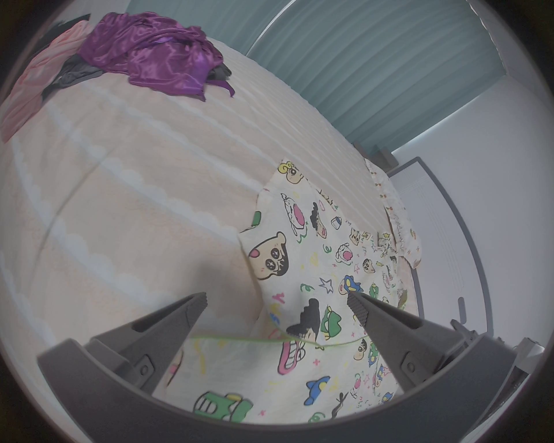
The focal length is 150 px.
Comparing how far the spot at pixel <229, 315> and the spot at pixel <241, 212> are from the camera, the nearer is the spot at pixel <229, 315>.
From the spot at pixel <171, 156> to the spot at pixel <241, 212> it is 10.3cm.
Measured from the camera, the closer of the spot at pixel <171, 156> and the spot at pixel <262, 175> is the spot at pixel <171, 156>.
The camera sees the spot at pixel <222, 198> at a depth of 15.5cm.
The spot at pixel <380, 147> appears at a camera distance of 132.0cm.
